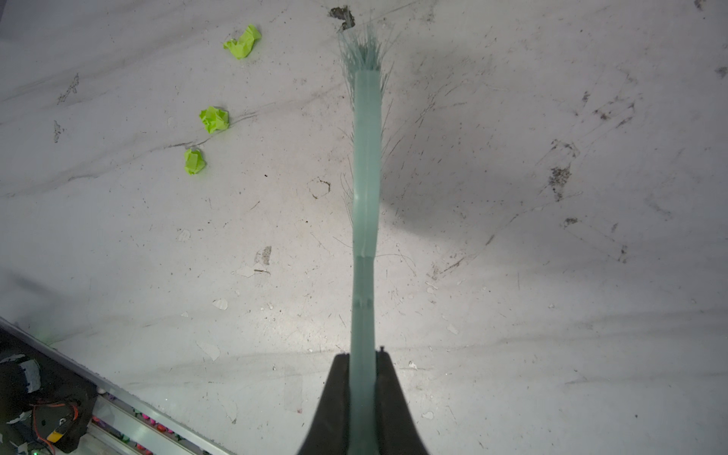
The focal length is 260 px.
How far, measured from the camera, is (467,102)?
0.779ft

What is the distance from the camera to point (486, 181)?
0.23 m

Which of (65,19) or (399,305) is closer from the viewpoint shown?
(399,305)

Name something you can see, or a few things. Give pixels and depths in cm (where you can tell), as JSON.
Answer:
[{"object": "table", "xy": [532, 295], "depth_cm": 21.6}, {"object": "brush", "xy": [366, 158]}]

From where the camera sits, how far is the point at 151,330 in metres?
0.28

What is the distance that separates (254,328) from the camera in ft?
0.86

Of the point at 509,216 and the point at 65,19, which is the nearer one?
the point at 509,216

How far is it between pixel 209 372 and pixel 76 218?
254 millimetres

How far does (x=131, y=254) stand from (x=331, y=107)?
280 millimetres

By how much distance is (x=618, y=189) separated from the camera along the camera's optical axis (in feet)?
0.69

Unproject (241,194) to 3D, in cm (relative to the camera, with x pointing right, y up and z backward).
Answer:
(-12.7, 2.6, -27.6)

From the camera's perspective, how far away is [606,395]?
0.660 feet

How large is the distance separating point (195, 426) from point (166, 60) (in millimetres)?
388

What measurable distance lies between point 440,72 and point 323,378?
0.967 feet

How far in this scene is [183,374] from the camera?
0.27m

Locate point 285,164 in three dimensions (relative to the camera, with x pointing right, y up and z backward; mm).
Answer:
(-77, 55, -268)

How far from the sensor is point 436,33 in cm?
24.8

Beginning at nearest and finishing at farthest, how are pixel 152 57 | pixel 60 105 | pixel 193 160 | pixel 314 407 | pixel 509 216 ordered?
pixel 509 216 → pixel 314 407 → pixel 193 160 → pixel 152 57 → pixel 60 105
